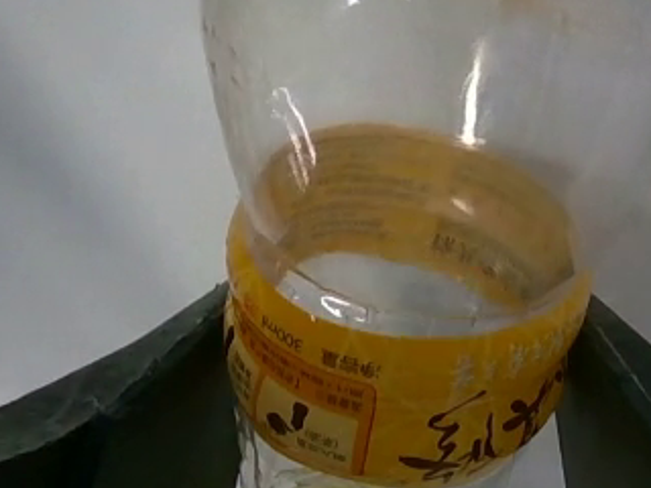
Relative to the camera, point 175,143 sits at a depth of 21.0 centimeters.
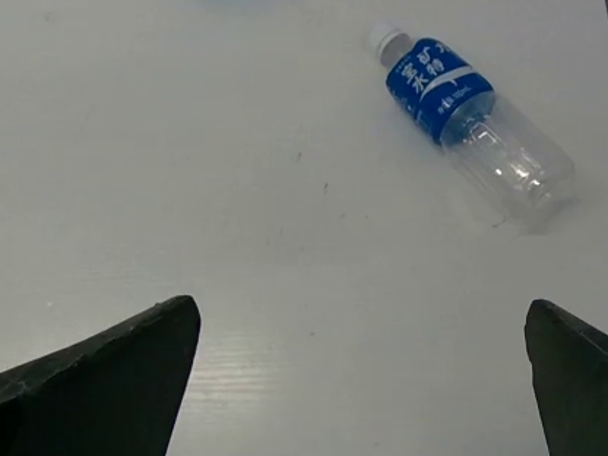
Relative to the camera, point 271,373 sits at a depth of 44.6 centimeters.
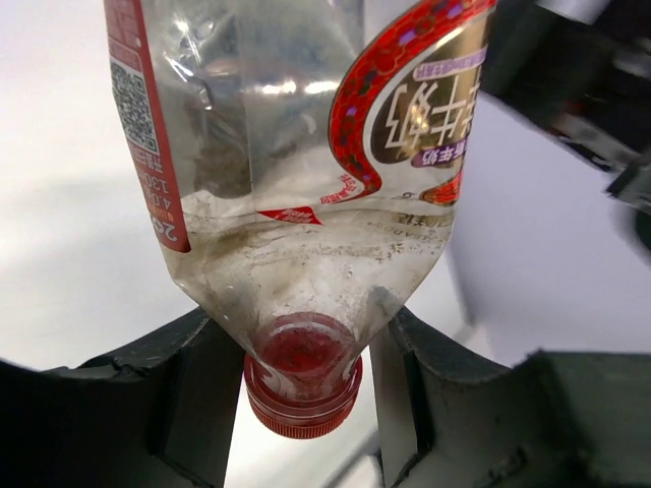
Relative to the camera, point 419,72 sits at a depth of 7.3 centimeters.
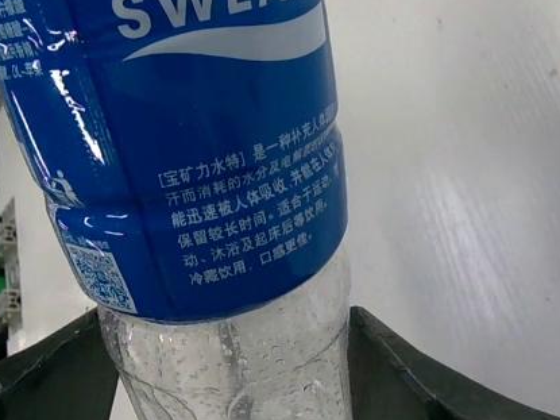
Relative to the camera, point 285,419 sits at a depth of 11.6 centimeters.
